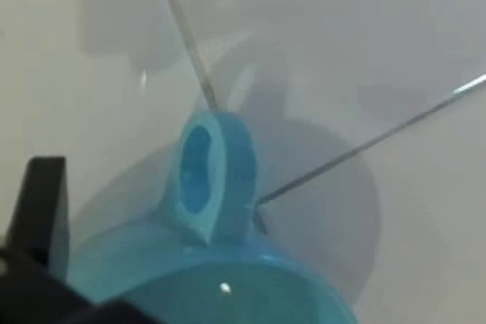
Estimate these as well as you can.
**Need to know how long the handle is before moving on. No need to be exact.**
Looks like 37 millimetres.

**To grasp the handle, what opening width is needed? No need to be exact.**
About 25 millimetres across.

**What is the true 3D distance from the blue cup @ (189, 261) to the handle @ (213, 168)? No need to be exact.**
27 millimetres

